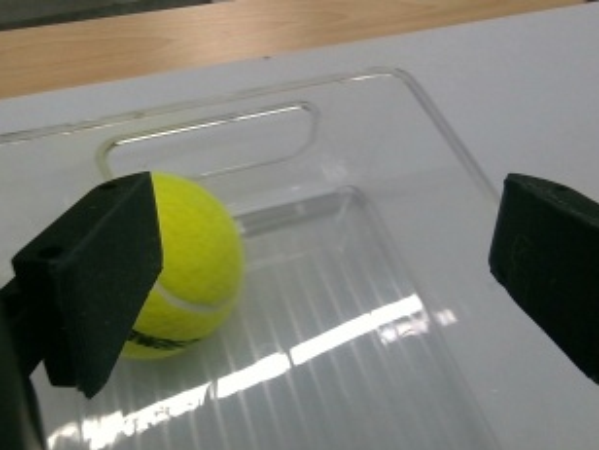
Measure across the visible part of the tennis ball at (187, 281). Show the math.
Real size ≈ 5.7 cm
Edge pixels: (176, 353), (203, 190)
Size in the image = √((203 - 176)² + (353 - 190)²) = 165 px
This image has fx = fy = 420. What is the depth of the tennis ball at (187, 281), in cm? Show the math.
Distance = focal length · real size / size in the image = 420 · 5.7 / 165 = 14.5 cm
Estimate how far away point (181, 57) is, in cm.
30.6
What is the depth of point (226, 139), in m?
0.237
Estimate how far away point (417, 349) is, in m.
0.183
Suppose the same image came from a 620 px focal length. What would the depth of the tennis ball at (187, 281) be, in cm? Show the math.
Distance = focal length · real size / size in the image = 620 · 5.7 / 165 = 21.4 cm
